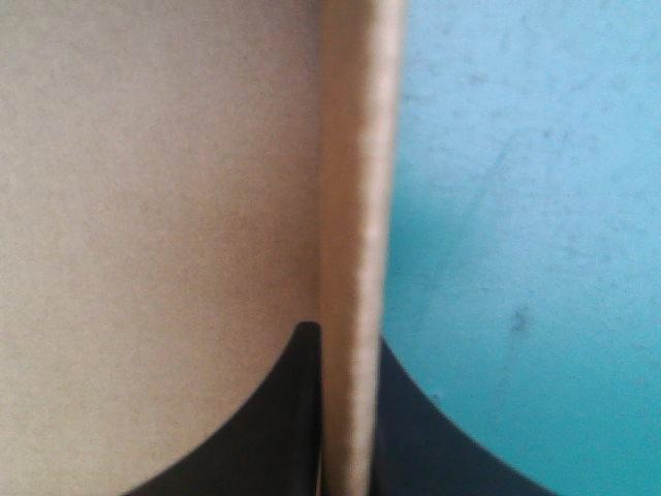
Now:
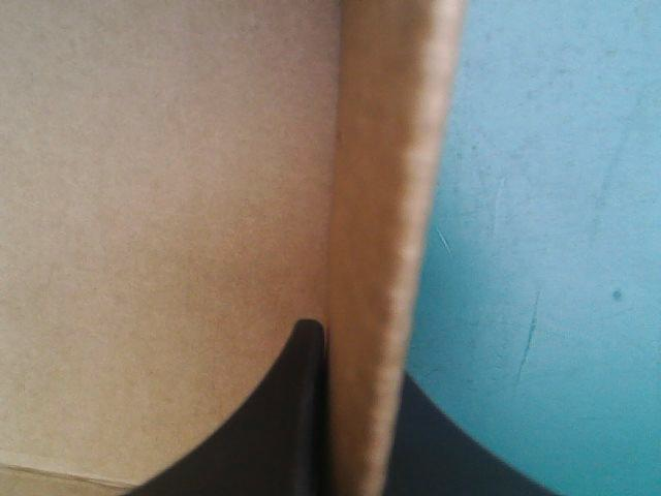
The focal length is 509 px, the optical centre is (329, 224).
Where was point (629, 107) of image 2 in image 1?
[484, 161]
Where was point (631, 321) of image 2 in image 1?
hidden
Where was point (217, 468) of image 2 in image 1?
on the gripper
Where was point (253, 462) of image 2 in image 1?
on the gripper
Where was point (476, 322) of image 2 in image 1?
hidden
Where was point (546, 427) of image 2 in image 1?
out of view
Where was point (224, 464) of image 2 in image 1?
on the gripper
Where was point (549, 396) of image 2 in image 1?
out of view
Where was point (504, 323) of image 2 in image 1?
hidden
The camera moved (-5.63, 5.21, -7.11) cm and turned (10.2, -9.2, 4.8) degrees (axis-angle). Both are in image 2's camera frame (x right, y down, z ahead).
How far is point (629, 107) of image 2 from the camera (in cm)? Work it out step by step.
Same point in image 1: (484, 161)
Lens distortion: small
Without the rotation = (484, 161) rotated by (-10.2, 9.2, -4.8) degrees = (575, 234)
Shift in y = 234 − 107 = 127 px
Pixels from centre = 234 − 224 = 10 px
Depth = (focal length × move down − pixels from centre × move ahead) / shift = (509 × 5.21 − 10 × (-7.11)) / 127 = (2651.89 − (-71.1)) / 127 = 2722.99 / 127 = 21.4 cm
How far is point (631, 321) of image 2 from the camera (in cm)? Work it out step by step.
Same point in image 1: hidden, so can't triangulate
Depth ≈ 22.0 cm
